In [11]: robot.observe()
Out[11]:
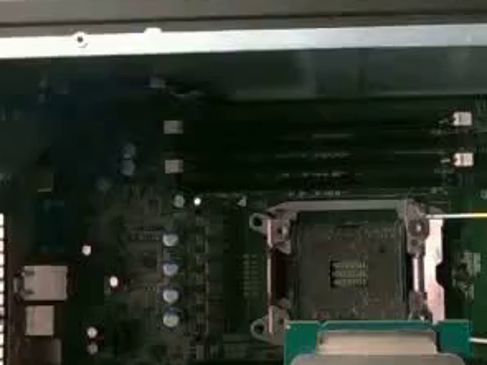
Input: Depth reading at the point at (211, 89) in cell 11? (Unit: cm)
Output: 33.7
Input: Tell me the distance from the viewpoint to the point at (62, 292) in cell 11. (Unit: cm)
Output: 33.5
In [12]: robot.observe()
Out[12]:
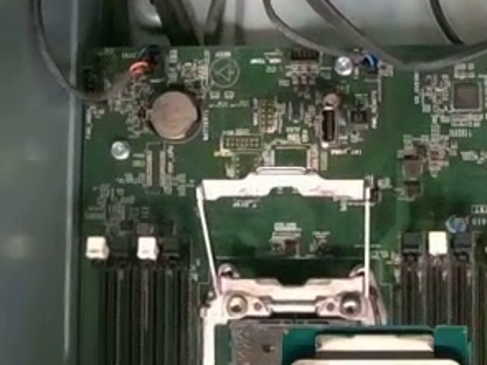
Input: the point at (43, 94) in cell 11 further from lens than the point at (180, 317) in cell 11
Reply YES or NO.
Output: NO.
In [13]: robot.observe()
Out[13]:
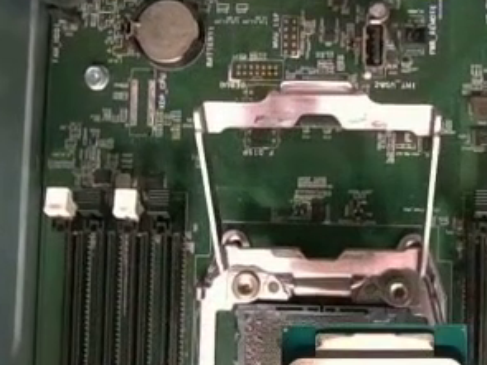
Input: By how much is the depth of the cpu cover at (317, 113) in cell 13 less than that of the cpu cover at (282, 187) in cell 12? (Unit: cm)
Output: 7.2
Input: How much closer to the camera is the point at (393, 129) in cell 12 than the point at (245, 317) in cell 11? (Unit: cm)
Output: 8.0
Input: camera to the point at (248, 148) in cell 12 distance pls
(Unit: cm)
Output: 27.7
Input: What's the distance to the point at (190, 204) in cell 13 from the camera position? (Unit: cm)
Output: 21.2
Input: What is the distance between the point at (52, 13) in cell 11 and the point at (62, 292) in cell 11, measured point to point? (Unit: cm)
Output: 16.4
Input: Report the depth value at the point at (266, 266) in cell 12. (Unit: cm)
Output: 27.6
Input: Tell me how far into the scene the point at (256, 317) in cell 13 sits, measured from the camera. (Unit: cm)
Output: 20.3
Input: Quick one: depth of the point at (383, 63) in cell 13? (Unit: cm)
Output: 19.0
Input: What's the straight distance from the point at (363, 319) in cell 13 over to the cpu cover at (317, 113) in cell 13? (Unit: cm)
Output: 6.4
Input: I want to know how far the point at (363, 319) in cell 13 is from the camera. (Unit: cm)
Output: 19.5
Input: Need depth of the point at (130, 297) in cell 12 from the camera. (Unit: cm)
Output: 28.2
